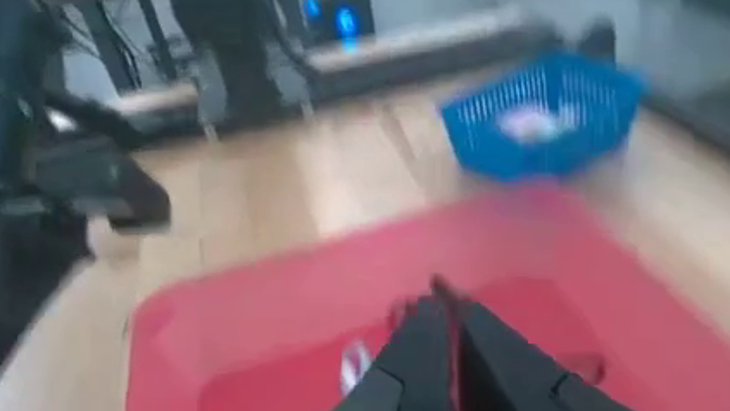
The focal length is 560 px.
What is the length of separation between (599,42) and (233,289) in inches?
20.69

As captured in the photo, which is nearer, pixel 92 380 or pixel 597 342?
pixel 597 342

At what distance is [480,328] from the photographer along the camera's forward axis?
0.087m

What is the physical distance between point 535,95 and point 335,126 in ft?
0.696

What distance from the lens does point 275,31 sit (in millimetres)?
619

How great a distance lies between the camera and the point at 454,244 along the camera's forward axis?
0.351 m

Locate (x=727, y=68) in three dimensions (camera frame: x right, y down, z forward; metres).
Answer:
(1.724, -0.655, 2.538)

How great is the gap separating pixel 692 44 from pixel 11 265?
3.306 metres

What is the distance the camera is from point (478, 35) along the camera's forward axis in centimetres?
74.2

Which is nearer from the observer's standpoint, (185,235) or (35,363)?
(35,363)

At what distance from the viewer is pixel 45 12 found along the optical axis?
12.33 inches

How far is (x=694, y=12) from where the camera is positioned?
3202 mm

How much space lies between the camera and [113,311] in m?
0.418

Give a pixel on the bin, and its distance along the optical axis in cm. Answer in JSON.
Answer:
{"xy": [263, 396], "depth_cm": 32.8}

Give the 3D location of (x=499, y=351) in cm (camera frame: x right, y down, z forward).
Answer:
(2.0, 2.1, 7.8)

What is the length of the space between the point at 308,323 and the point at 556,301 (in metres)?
0.157

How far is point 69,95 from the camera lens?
60.1cm

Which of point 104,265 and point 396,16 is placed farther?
point 396,16
